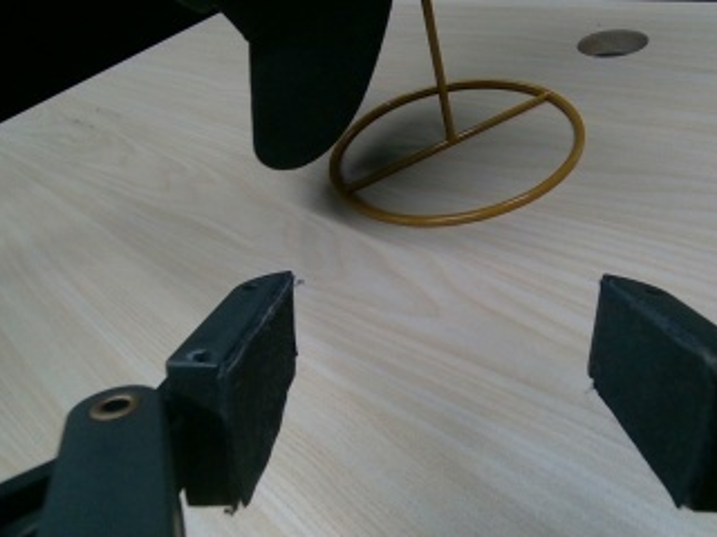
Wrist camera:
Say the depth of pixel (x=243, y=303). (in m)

Its depth is about 0.088 meters.

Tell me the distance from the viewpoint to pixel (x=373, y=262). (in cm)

Close to 24.7 centimeters.

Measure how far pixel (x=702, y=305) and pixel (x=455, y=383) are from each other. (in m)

My estimate is 0.101 meters.

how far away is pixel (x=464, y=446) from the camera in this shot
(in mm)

Roughly 168 millimeters from the viewpoint.

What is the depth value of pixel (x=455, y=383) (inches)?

Pixel (x=455, y=383) sits about 7.3 inches away.

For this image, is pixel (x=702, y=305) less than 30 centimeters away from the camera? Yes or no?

yes

